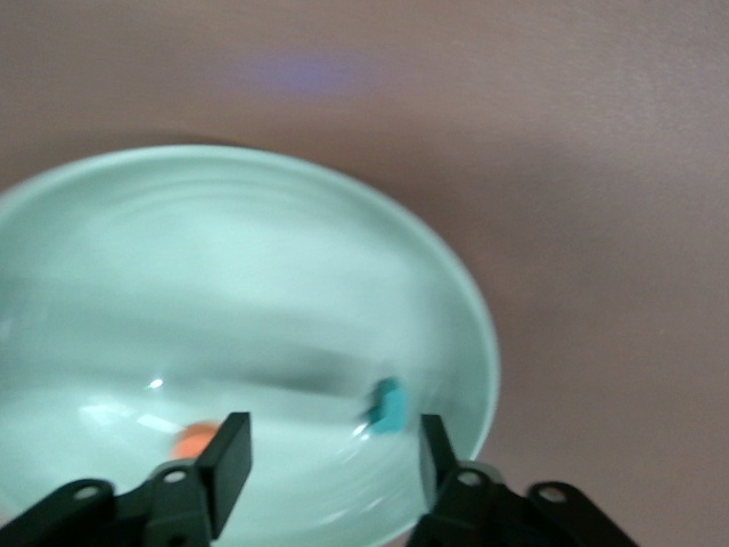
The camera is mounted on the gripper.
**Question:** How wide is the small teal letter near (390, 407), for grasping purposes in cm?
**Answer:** 1.7 centimeters

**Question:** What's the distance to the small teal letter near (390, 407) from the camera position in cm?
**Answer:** 19.0 centimeters

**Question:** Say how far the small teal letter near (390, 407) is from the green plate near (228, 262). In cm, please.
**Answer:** 9.2 centimeters

